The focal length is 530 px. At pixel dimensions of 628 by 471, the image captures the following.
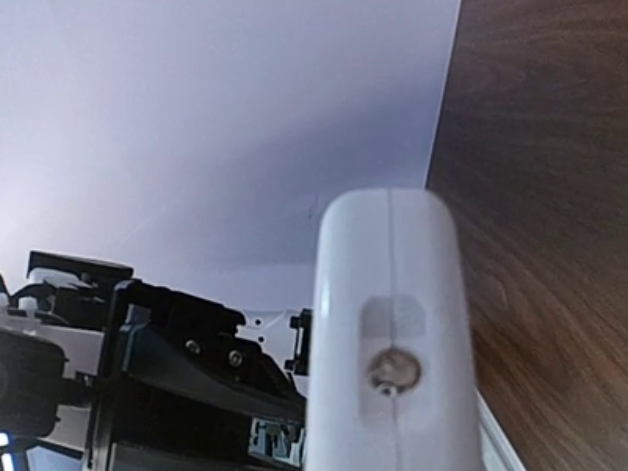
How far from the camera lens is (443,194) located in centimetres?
62.0

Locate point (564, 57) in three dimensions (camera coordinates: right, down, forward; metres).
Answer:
(0.187, -0.132, 0.351)

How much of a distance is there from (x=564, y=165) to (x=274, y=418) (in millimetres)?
282

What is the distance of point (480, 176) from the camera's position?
0.51 m

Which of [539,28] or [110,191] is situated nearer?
[539,28]

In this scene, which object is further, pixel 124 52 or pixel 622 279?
pixel 124 52

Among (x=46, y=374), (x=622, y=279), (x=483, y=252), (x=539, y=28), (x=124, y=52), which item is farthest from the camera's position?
(x=124, y=52)

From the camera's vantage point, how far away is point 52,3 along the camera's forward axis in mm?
673

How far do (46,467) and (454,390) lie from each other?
4878 mm

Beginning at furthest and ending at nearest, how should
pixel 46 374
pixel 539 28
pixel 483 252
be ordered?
pixel 483 252, pixel 539 28, pixel 46 374

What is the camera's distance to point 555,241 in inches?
13.59

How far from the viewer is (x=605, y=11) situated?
29.6 cm

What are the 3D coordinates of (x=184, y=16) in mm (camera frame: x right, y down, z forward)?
(-187, -299, 683)

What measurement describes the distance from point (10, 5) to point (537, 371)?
2.728 feet

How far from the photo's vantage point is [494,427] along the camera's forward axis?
1.314 feet

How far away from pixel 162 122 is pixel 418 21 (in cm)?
38.9

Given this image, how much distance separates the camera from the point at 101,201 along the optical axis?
2.475 ft

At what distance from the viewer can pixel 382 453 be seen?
0.05m

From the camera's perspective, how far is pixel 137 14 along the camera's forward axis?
2.235ft

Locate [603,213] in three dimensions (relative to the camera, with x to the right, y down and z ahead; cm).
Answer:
(17.5, -1.0, 29.0)

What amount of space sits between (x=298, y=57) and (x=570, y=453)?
0.59 meters

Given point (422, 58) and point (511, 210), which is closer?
point (511, 210)

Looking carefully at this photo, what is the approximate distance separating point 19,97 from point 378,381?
83.2 centimetres
